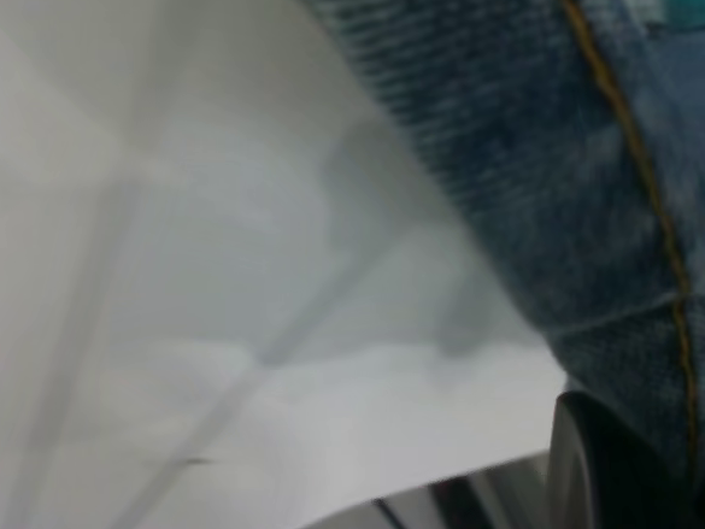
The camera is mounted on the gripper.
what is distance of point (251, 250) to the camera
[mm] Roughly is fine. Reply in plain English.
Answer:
The depth is 120 millimetres.
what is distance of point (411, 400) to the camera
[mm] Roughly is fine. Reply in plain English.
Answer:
The depth is 160 millimetres.
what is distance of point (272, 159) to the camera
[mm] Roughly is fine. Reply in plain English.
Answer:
The depth is 110 millimetres.
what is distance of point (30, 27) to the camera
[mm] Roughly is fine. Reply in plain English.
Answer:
The depth is 89 millimetres.
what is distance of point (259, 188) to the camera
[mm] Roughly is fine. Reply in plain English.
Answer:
The depth is 113 millimetres.
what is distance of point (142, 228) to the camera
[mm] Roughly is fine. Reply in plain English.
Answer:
The depth is 112 millimetres.
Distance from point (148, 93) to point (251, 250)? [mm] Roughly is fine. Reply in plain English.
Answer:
Best guess: 31 millimetres.
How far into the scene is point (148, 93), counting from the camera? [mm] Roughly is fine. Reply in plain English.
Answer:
About 98 millimetres.
